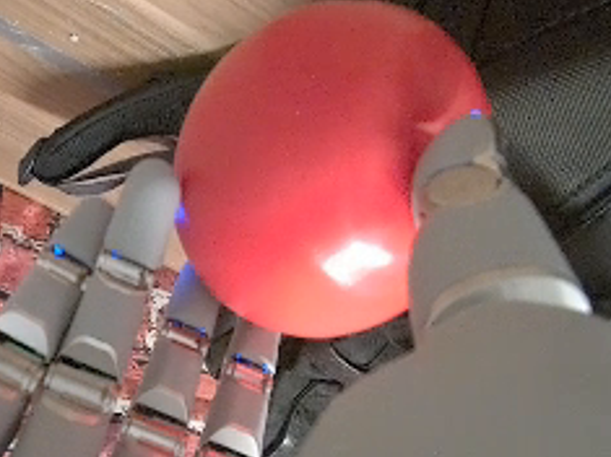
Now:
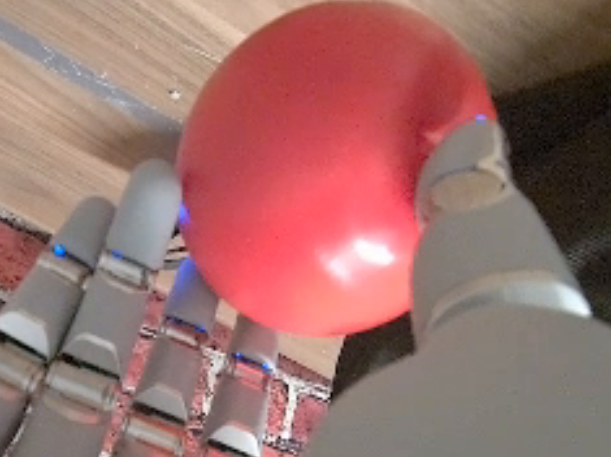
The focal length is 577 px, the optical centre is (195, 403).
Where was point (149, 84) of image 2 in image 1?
[52, 29]
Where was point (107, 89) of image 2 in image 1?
[20, 36]
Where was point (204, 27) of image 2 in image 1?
out of view
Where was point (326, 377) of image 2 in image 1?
hidden
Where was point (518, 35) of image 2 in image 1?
out of view
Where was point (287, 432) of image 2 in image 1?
hidden
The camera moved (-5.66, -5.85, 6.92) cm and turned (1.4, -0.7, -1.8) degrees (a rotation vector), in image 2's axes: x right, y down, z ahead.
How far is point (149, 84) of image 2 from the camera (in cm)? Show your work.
Match in image 1: (52, 29)
Lens distortion: small, but non-square pixels can throw off triangulation
Depth by eye ≈ 31.4 cm
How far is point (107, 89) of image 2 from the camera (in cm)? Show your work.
Match in image 1: (20, 36)
Lens distortion: small, but non-square pixels can throw off triangulation
Depth by eye ≈ 33.2 cm
